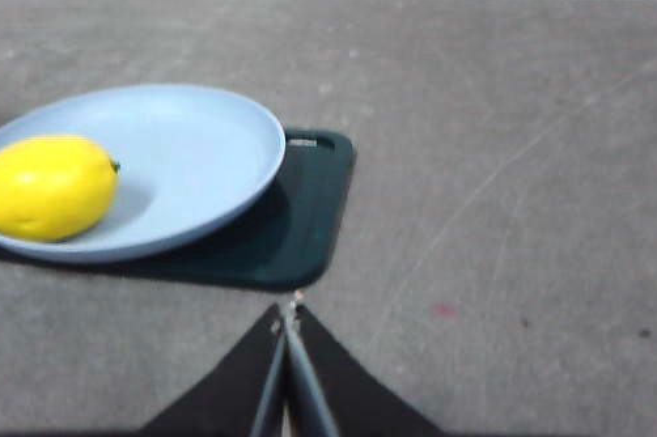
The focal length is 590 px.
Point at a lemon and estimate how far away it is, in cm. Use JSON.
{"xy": [45, 187], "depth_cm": 30.4}
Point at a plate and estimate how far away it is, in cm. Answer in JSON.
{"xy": [199, 151], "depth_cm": 40.2}
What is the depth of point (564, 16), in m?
0.622
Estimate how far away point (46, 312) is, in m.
0.301
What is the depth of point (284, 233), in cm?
33.9
